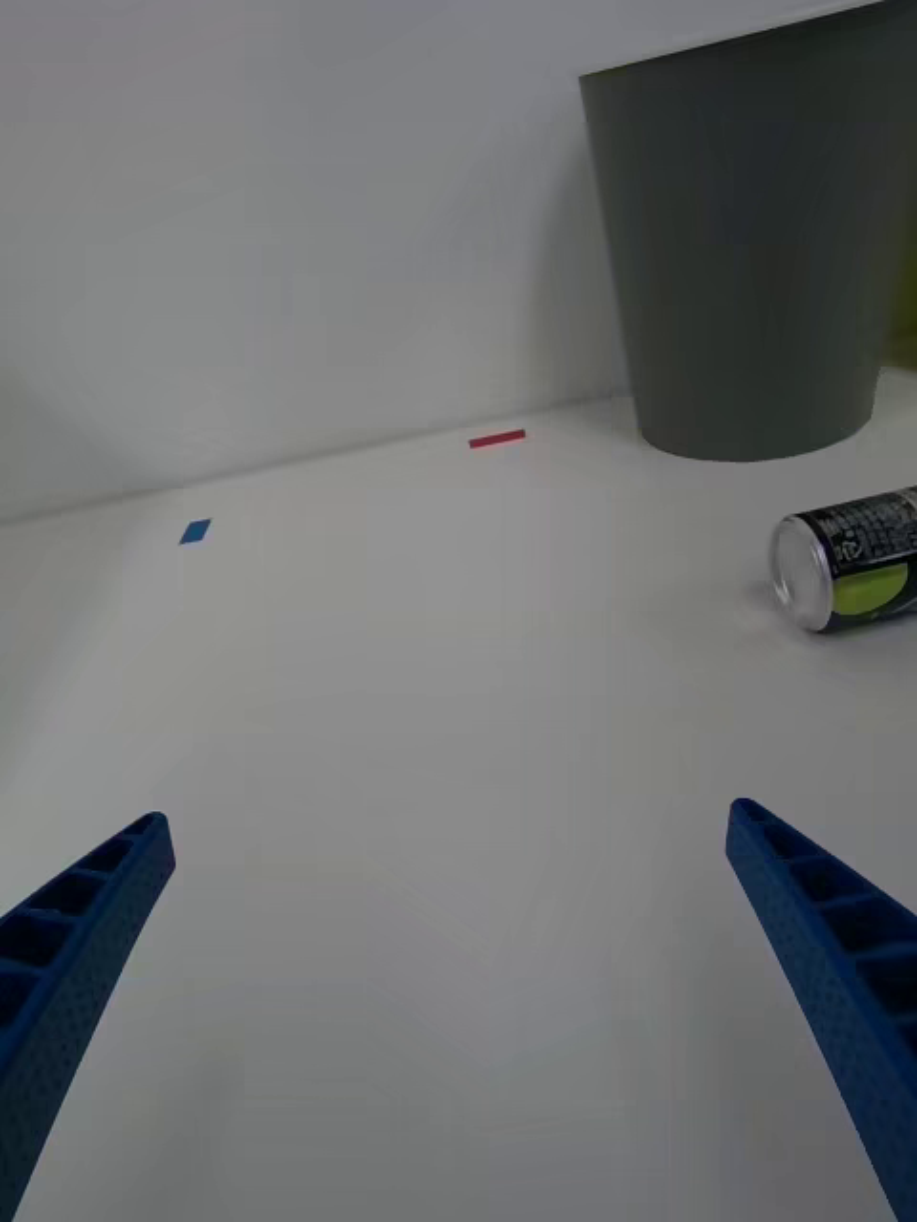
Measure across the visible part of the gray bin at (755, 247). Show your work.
Actual span ~ 23.1 cm
Opposite edges: (747, 36), (813, 451)
Span in pixels = sqrt((813 - 747)**2 + (451 - 36)**2) = 420 px
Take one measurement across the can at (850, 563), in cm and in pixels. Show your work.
Actual span ~ 5.4 cm
Opposite edges: (836, 504), (865, 625)
Span in pixels = sqrt((865 - 836)**2 + (625 - 504)**2) = 124 px
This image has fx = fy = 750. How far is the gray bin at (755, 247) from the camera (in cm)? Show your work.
Distance from the camera = focal length * actual span / span in pixels = 750 * 23.1 / 420 = 41.2 cm
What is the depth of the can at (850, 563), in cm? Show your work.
Distance from the camera = focal length * actual span / span in pixels = 750 * 5.4 / 124 = 32.7 cm
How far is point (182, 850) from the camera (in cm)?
29.8
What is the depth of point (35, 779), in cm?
36.2
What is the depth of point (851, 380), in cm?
46.1
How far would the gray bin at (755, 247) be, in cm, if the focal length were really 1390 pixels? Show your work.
Distance from the camera = focal length * actual span / span in pixels = 1390 * 23.1 / 420 = 76.5 cm
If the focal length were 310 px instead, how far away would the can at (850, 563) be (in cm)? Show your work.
Distance from the camera = focal length * actual span / span in pixels = 310 * 5.4 / 124 = 13.5 cm
